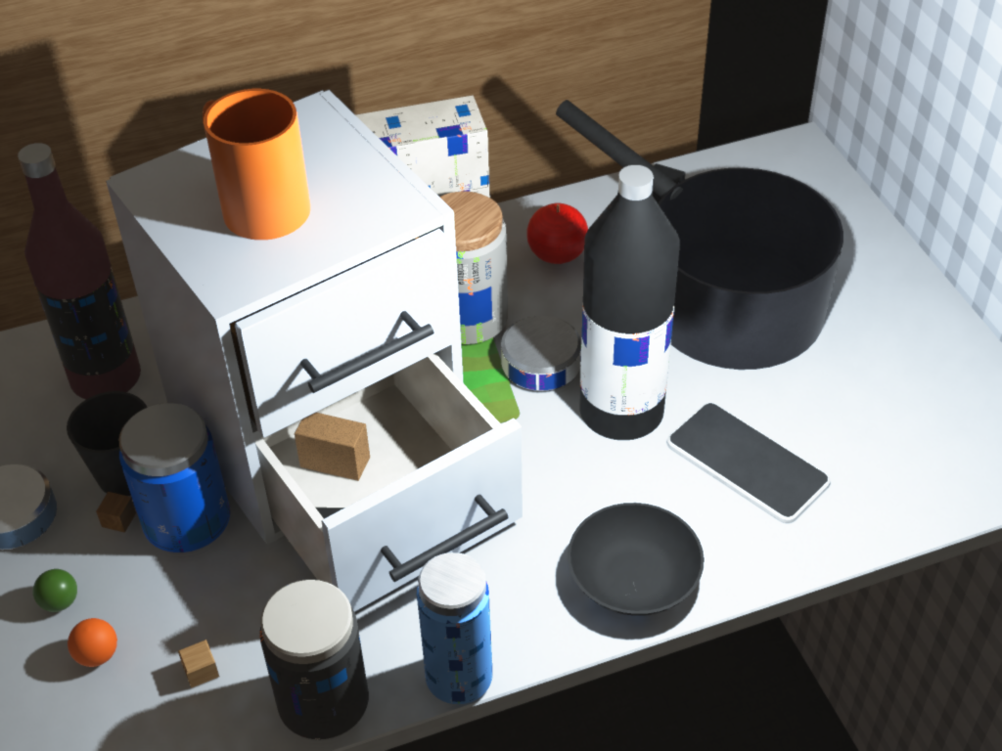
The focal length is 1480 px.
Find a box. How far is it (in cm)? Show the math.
Position in the image: (333, 445)
Edges: (294, 436), (369, 454)
Size in the image = sqrt((369 - 294)^2 + (454 - 436)^2) = 77 px
Actual size ≈ 7.5 cm
Distance = focal length * actual size / size in the image = 1480 * 7.5 / 77 = 144.2 cm
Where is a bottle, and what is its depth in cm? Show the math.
Position in the image: (76, 285)
Edges: (34, 282), (108, 258)
Size in the image = sqrt((108 - 34)^2 + (282 - 258)^2) = 78 px
Actual size ≈ 7.5 cm
Distance = focal length * actual size / size in the image = 1480 * 7.5 / 78 = 142.3 cm
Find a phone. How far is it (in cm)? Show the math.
Position in the image: (749, 462)
Edges: (686, 420), (811, 502)
Size in the image = sqrt((811 - 686)^2 + (502 - 420)^2) = 149 px
Actual size ≈ 15.4 cm
Distance = focal length * actual size / size in the image = 1480 * 15.4 / 149 = 153.0 cm
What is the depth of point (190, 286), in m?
1.227
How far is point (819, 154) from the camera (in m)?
1.815
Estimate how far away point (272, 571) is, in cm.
140.5
